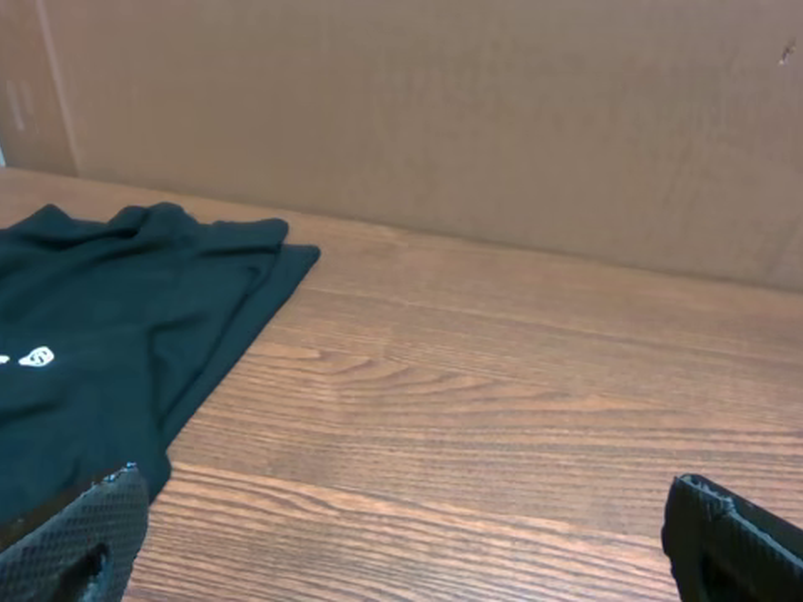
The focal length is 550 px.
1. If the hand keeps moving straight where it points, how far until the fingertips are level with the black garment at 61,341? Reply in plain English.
Ignoring sideways offset, the black garment at 61,341 is ahead of the fingertips along the approach axis by 23.9 centimeters.
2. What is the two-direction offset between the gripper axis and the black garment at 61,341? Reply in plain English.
The sideways and vertical offset from the gripper's axis to the black garment at 61,341 is 23.2 centimeters left and 11.0 centimeters down.
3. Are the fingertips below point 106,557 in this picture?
No.
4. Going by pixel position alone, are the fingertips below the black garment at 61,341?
Yes.
